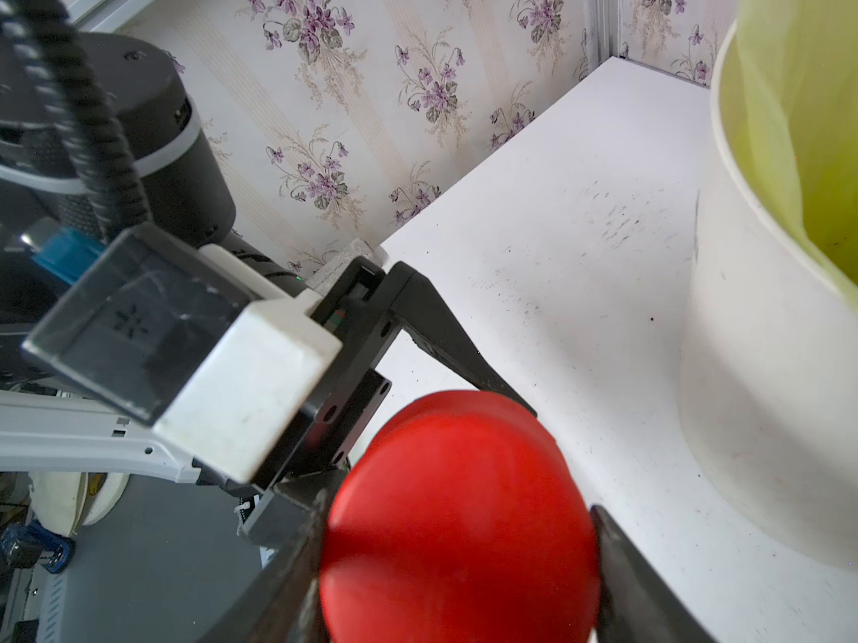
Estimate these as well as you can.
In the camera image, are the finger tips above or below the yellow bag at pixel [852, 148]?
Below.

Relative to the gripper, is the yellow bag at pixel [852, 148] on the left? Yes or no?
No.

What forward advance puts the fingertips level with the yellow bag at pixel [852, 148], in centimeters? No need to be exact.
18cm.

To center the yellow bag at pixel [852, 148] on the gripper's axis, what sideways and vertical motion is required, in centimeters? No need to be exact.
23cm to the right, 8cm up.

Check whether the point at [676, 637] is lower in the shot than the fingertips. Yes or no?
Yes.

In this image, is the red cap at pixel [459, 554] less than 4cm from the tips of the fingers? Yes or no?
Yes.

